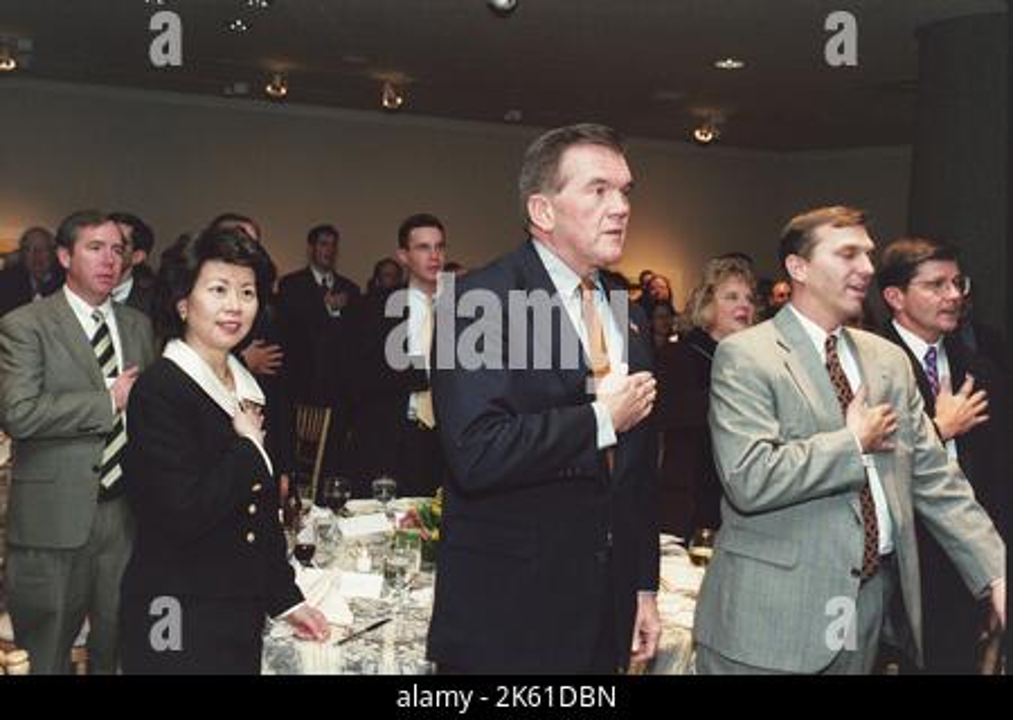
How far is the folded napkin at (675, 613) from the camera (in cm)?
253.7
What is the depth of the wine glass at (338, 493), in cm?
327.5
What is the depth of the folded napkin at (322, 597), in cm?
250.5
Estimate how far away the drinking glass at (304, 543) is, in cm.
275.0
